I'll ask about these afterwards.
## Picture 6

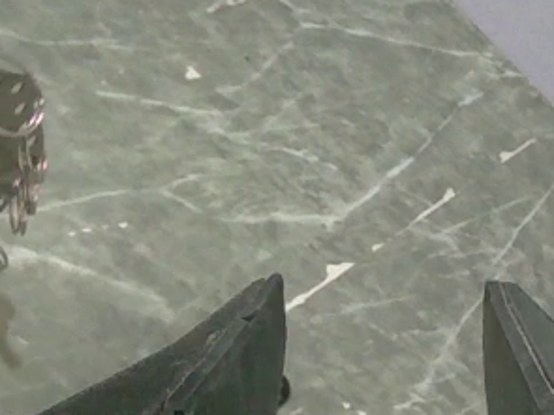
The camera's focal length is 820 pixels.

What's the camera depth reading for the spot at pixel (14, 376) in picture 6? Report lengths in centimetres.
45.4 cm
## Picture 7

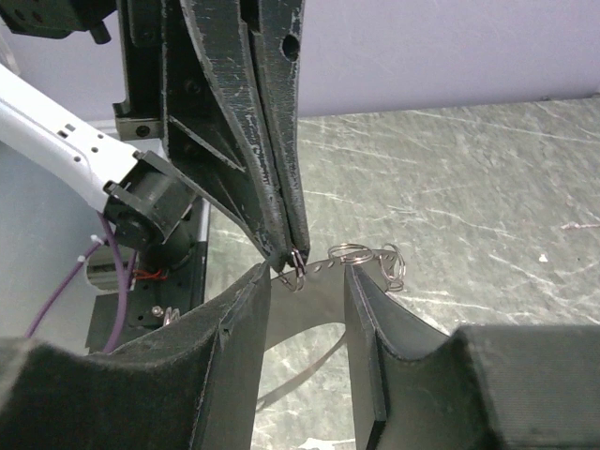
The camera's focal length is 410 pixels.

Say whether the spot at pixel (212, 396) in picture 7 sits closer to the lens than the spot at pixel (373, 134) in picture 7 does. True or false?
true
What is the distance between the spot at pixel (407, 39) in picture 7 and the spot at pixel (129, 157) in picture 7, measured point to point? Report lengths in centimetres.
46.0 cm
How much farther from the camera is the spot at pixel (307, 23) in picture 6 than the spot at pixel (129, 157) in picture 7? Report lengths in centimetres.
23.7 cm
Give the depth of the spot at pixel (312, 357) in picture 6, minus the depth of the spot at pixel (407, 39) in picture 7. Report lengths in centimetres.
-12.9 cm
